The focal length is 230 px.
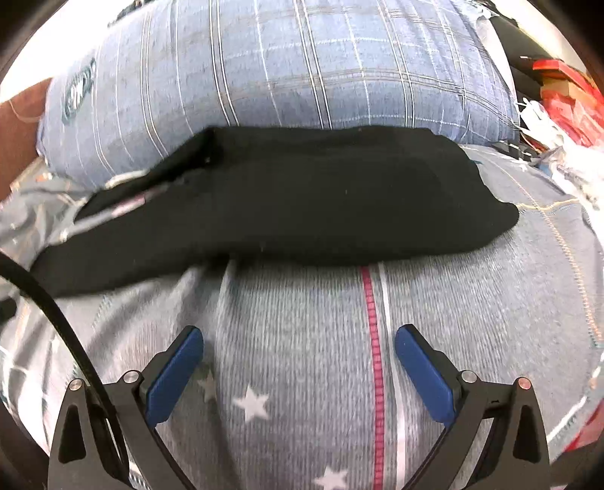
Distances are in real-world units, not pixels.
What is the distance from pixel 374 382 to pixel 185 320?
103mm

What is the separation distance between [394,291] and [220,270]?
0.105 m

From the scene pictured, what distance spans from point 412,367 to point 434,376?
0.017 m

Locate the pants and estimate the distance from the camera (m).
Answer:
(302, 203), 0.147 m

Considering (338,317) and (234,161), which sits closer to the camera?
(338,317)

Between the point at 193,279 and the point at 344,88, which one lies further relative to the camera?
the point at 344,88

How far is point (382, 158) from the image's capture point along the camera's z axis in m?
0.180

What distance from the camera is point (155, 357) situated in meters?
0.076

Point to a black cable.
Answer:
(49,309)

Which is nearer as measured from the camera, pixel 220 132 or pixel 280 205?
pixel 280 205

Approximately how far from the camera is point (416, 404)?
83mm

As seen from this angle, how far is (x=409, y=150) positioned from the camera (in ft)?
0.619

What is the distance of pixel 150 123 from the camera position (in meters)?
0.322

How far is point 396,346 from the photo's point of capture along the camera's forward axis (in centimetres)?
10.0

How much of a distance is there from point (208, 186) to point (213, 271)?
0.298 ft

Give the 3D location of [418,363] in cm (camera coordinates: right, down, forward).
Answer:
(5.0, 4.4, 8.0)

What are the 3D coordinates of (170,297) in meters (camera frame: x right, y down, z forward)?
(-0.080, 0.024, 0.127)

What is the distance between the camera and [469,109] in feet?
0.977

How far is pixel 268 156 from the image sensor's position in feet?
0.671
